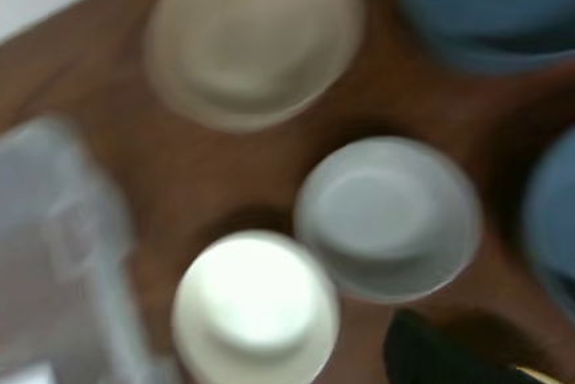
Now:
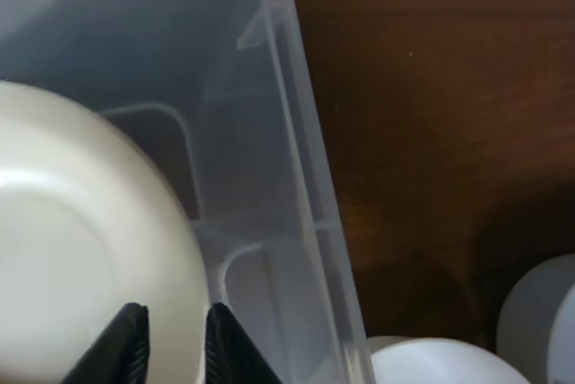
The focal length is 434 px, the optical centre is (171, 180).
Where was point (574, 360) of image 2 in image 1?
[380, 234]
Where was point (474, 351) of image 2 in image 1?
[267, 238]
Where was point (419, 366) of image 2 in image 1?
[267, 263]
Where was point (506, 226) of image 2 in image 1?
[312, 163]
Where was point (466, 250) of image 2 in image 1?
[289, 186]
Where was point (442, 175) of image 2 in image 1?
[262, 146]
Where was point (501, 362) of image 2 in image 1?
[282, 240]
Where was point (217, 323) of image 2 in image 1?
on the gripper
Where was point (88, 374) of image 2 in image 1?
on the gripper
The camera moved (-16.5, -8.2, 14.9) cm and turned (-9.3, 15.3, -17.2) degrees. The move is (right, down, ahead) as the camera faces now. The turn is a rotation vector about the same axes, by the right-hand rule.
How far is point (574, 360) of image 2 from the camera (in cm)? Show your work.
In image 1: (380, 234)
Lens distortion: small
Without the rotation = (380, 234) rotated by (9.3, -15.3, 17.2) degrees = (238, 200)
Disparity in x = 238 - 574 = -336 px
Pixels from centre = 238 - 171 = 67 px
Depth = (focal length · move right - pixels from centre · move ahead) / disparity = (434 · (-16.5) - 67 · 14.9) / (-336) = (-7161 - 998.3) / (-336) = -8159.3 / (-336) = 24.3 cm
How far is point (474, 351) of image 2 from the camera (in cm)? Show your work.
In image 1: (267, 238)
Lens distortion: small
Without the rotation = (267, 238) rotated by (9.3, -15.3, 17.2) degrees = (140, 175)
Disparity in x = 140 - 474 = -334 px
Pixels from centre = 140 - 171 = -31 px
Depth = (focal length · move right - pixels from centre · move ahead) / disparity = (434 · (-16.5) - (-31) · 14.9) / (-334) = (-7161 - (-461.9)) / (-334) = -6699.1 / (-334) = 20.1 cm
